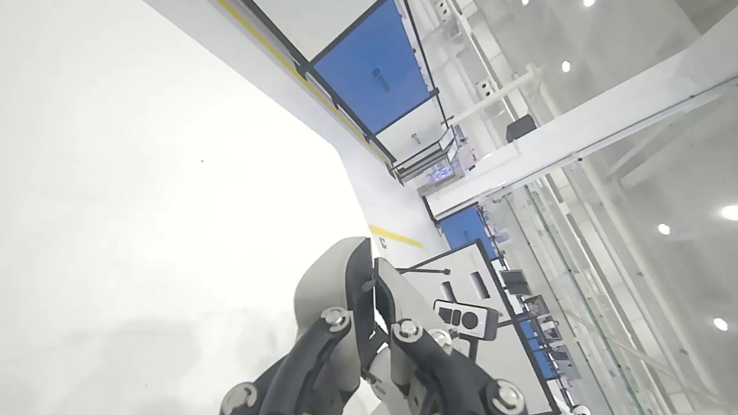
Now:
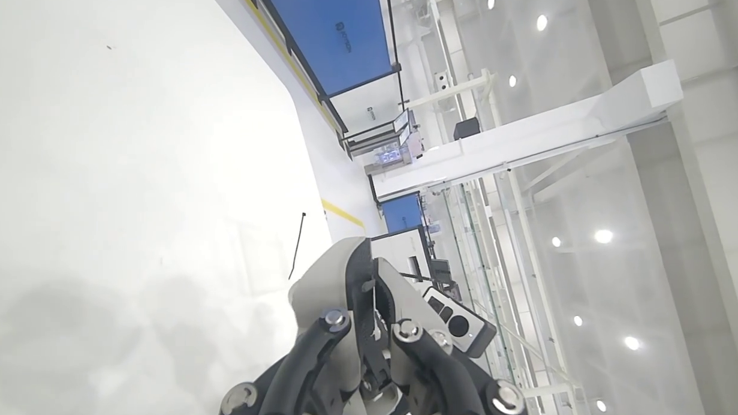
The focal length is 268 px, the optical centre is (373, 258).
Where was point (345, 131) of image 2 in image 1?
[394, 161]
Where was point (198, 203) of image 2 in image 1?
[269, 259]
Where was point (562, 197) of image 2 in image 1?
[656, 177]
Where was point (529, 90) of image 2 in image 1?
[589, 70]
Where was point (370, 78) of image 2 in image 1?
[410, 108]
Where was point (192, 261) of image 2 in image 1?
[268, 307]
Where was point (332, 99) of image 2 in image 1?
[378, 136]
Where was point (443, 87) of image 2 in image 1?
[488, 94]
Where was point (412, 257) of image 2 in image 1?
[474, 273]
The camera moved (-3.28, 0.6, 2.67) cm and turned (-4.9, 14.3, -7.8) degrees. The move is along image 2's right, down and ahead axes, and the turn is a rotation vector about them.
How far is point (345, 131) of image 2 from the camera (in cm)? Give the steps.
Match in image 1: (394, 161)
Lens distortion: small
Corrected for the turn = (394, 161) rotated by (4.9, -14.3, 7.8) degrees = (342, 133)
Shift in x = 342 - 345 = -3 px, too small to triangulate
Estimated depth ≈ 369.0 cm
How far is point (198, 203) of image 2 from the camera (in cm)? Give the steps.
Match in image 1: (269, 259)
Lens distortion: small
Corrected for the turn = (269, 259) rotated by (4.9, -14.3, 7.8) degrees = (184, 213)
Shift in x = 184 - 198 = -14 px
Pixels from centre = 184 - 373 = -189 px
Depth = (focal length × move right - pixels from centre × move ahead) / shift = (268 × (-3.28) - (-189) × 2.67) / (-14) = (-879.04 - (-504.63)) / (-14) = -374.41 / (-14) = 26.7 cm
